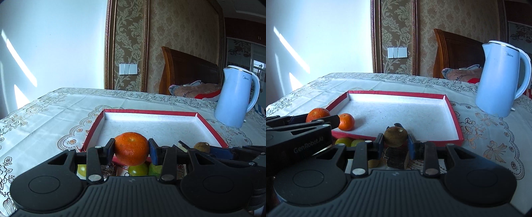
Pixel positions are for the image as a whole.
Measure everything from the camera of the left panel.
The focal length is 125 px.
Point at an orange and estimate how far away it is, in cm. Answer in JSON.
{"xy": [131, 151], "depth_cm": 12.7}
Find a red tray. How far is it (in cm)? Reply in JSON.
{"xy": [208, 124], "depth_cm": 32.0}
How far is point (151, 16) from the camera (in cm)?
97.6
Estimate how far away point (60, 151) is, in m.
0.243
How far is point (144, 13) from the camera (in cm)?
88.3
